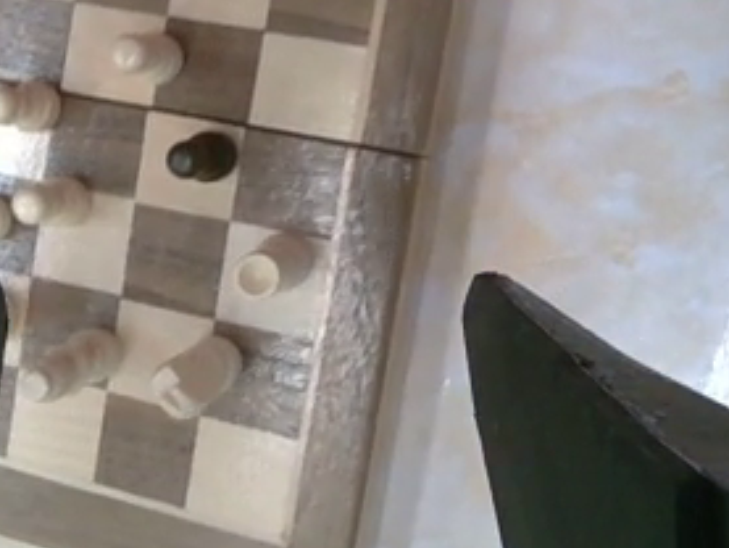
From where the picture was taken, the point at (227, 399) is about 0.313 m away.
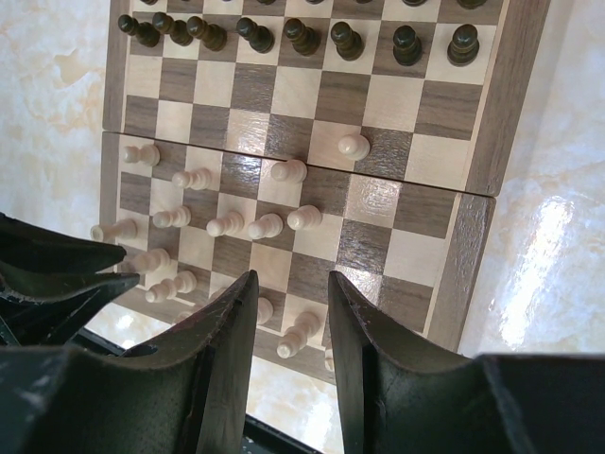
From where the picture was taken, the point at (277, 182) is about 0.246 m away.
